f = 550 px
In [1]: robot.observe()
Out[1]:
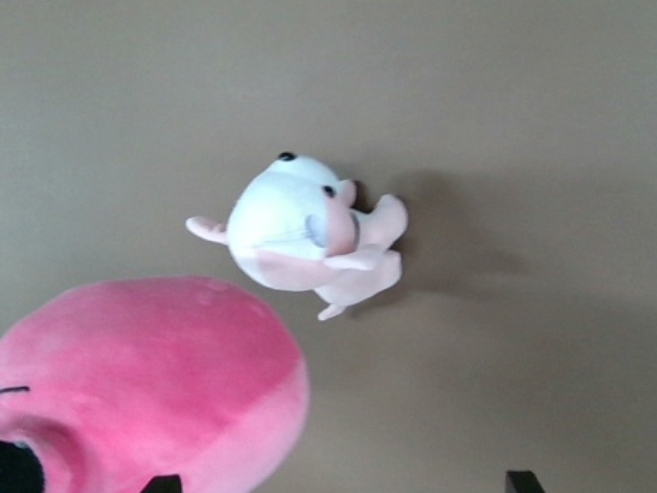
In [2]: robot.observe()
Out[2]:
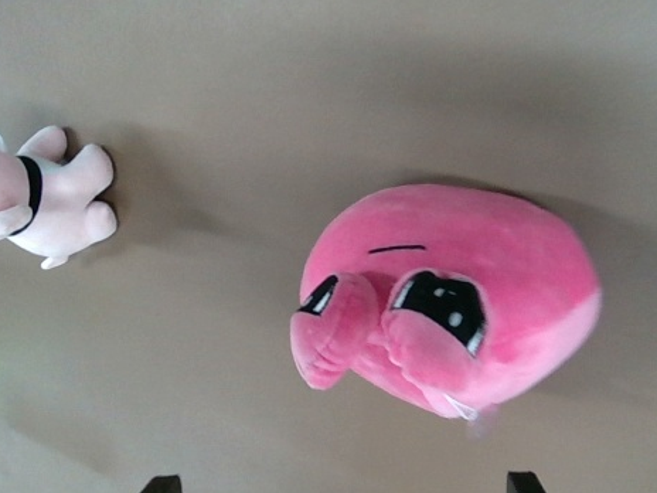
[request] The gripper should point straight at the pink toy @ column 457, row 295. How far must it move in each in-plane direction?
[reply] Right: 47 millimetres, up: 43 millimetres.
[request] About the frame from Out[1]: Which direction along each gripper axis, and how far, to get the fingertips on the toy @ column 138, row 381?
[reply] Left: 97 millimetres, up: 6 millimetres, forward: 81 millimetres.
